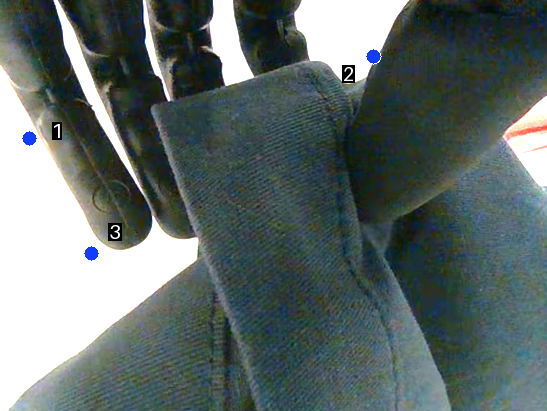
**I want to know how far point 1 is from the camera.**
639 mm

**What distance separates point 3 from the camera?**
673 mm

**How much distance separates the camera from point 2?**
1012 mm

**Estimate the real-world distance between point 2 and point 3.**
685 mm

